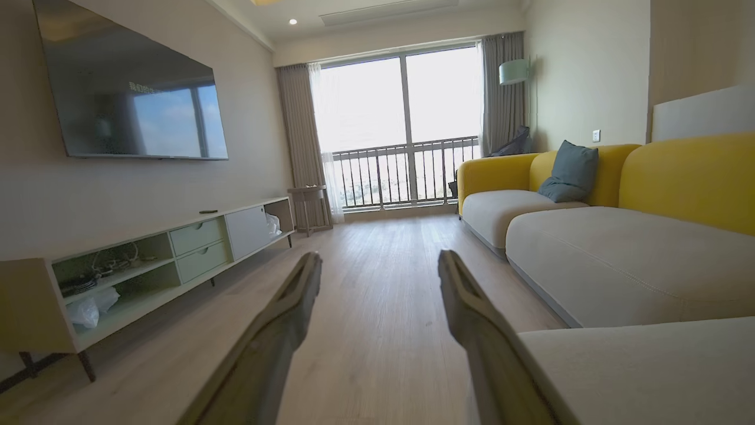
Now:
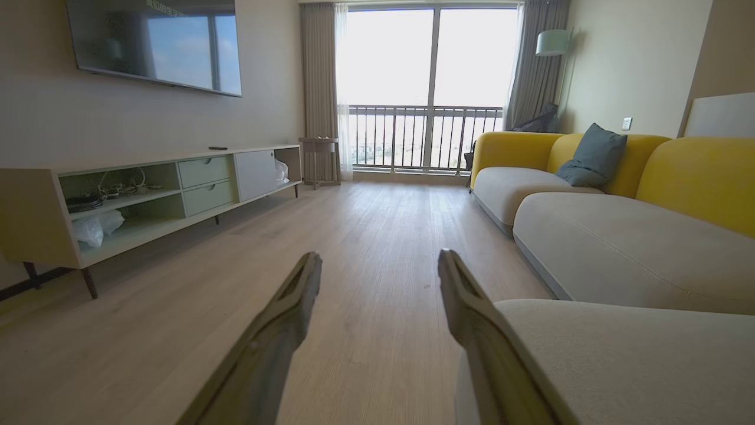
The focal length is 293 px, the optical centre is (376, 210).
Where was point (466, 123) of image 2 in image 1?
[445, 154]
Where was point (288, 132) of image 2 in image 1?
[276, 186]
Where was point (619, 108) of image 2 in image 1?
[586, 123]
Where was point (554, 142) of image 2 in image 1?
[531, 162]
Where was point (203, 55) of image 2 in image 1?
[188, 125]
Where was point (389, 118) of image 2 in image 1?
[372, 159]
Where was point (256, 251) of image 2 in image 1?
[254, 309]
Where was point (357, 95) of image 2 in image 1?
[339, 142]
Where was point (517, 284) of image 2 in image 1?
[519, 308]
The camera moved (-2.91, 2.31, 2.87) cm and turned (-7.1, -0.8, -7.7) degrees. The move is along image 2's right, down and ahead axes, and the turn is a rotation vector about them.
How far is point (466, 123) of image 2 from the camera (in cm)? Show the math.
Match in image 1: (445, 154)
Lens distortion: small
With the camera's turn undone = (445, 154) rotated by (7.1, 0.8, 7.7) degrees = (461, 126)
Shift in x = 461 - 466 = -5 px, too small to triangulate
Estimated depth ≈ 332.6 cm
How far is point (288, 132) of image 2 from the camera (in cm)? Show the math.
Match in image 1: (276, 186)
Lens distortion: small
With the camera's turn undone = (276, 186) rotated by (7.1, 0.8, 7.7) degrees = (285, 136)
Shift in y = 136 - 132 = 4 px, too small to triangulate
Estimated depth ≈ 300.6 cm
